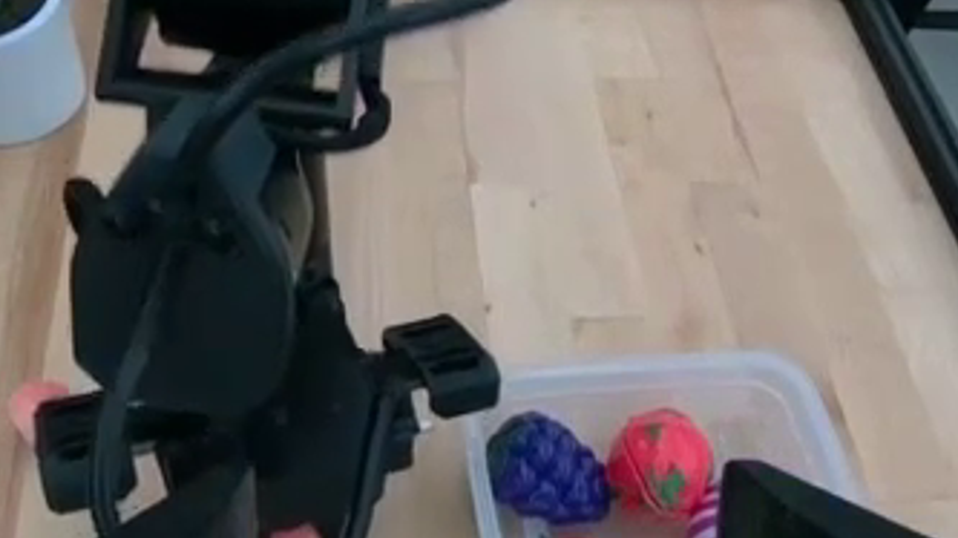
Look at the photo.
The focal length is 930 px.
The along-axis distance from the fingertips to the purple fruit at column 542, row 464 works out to 28.1 cm.
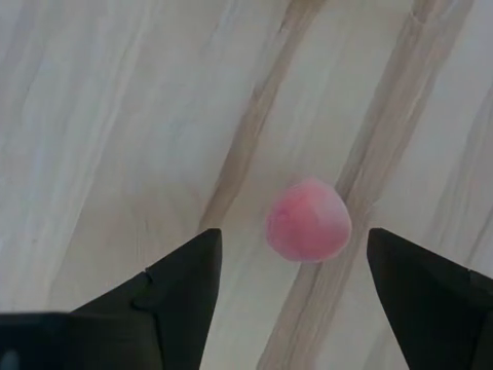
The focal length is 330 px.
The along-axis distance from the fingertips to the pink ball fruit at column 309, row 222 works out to 1.2 cm.
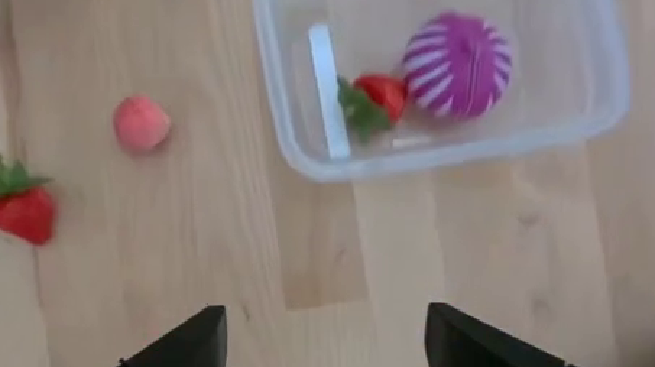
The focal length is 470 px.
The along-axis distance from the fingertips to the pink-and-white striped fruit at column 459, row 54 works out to 15.7 cm.
